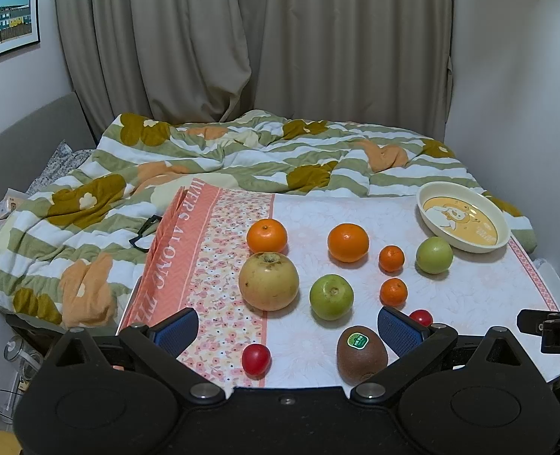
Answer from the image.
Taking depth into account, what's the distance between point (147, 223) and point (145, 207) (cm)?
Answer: Around 6.1cm
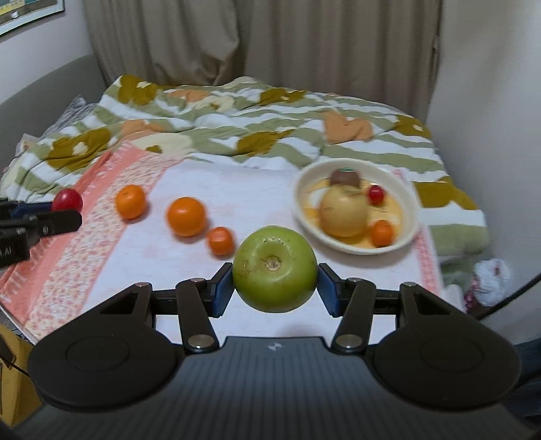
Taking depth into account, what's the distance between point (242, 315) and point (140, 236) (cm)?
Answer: Around 20.4cm
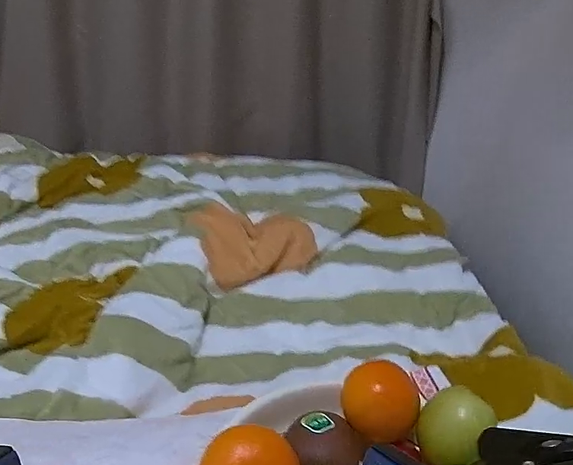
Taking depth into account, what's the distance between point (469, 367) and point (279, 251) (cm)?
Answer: Around 40.7cm
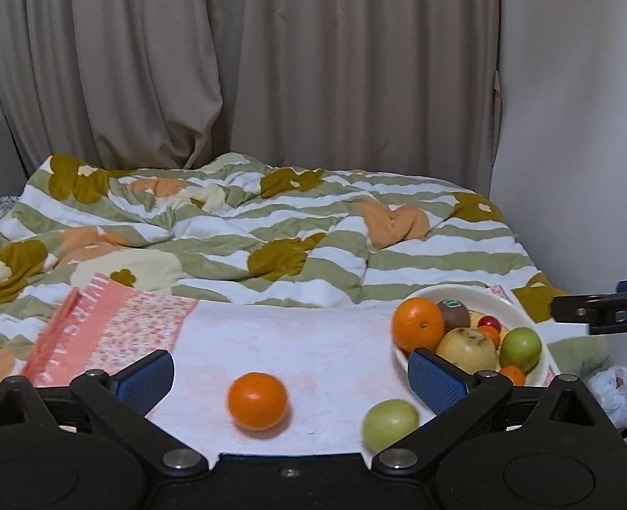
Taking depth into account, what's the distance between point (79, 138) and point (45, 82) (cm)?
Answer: Around 31.8cm
